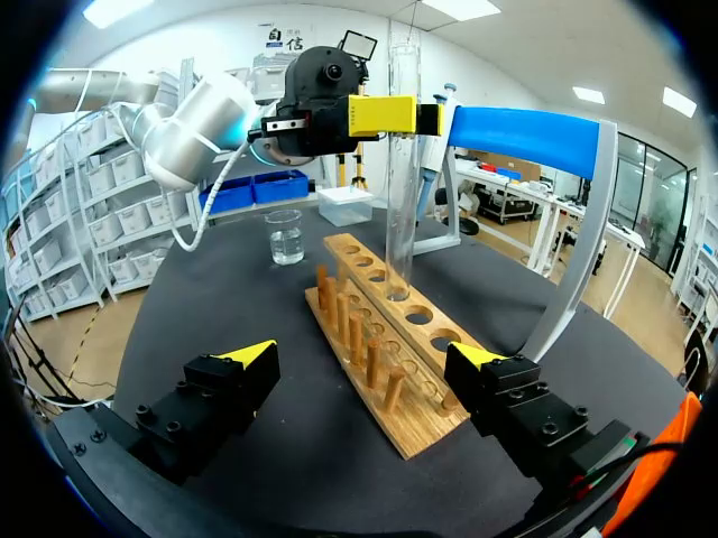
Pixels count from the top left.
Find the distance between the rack @ (387, 337) and the camera. Report lengths in mm. No need to be exact. -> About 237 millimeters from the camera.
how far away is the rack @ (387, 337) from the tube @ (401, 181)
Report lengths in mm. No need to be exact. -> Best guess: 163 millimeters.
Can you see whether the point at (426, 295) or the tube @ (401, 181) is farther from the camera? -> The point at (426, 295), it's more distant.
what is distance of the point at (231, 279) to the camera
Report lengths in mm. No need to be exact. -> It's about 356 millimeters away.
How far away does the point at (201, 363) sit from the point where this was shot? Report lengths in mm. No need to be exact. -> It's roughly 61 millimeters from the lens.
How far back from the lens is the point at (484, 215)? Report lengths in mm. No need to be exact. -> Approximately 3096 millimeters.
From the point at (200, 248), how far is the point at (231, 279)? Report lengths in mm. No need to be exact. -> I'd say 211 millimeters.
